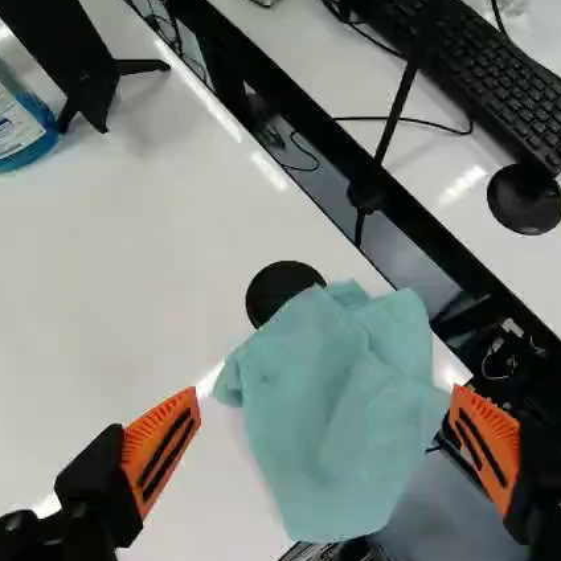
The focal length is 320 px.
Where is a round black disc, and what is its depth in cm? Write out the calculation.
Pixel: (283, 289)
Edge pixels: (245, 307), (310, 266)
Size in pixels = sqrt((310 - 245)^2 + (307 - 266)^2) = 77 px
Actual size ≈ 8.1 cm
Distance = focal length * actual size / size in pixels = 320 * 8.1 / 77 = 33.7 cm
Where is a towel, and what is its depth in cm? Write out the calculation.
Pixel: (332, 405)
Edge pixels: (291, 299), (399, 499)
Size in pixels = sqrt((399 - 291)^2 + (499 - 299)^2) = 227 px
Actual size ≈ 20.4 cm
Distance = focal length * actual size / size in pixels = 320 * 20.4 / 227 = 28.8 cm
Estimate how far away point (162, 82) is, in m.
0.384
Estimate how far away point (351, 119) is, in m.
0.369
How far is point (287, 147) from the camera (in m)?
0.408
